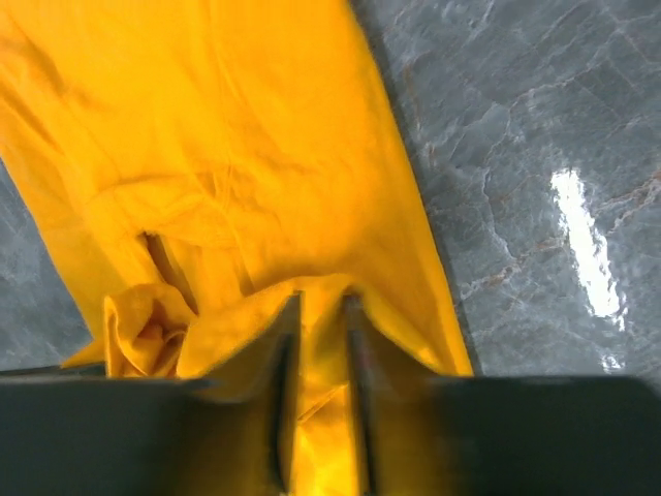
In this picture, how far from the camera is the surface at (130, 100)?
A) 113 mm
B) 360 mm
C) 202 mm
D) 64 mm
C) 202 mm

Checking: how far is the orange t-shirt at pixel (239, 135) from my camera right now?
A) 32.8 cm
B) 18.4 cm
B) 18.4 cm

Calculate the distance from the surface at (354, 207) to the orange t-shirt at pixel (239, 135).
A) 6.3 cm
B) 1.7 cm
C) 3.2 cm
A) 6.3 cm

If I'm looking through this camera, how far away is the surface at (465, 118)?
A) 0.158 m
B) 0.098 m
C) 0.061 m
A) 0.158 m

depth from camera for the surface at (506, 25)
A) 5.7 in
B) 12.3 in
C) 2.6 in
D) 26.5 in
A) 5.7 in

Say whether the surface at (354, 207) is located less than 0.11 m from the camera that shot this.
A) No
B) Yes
A) No

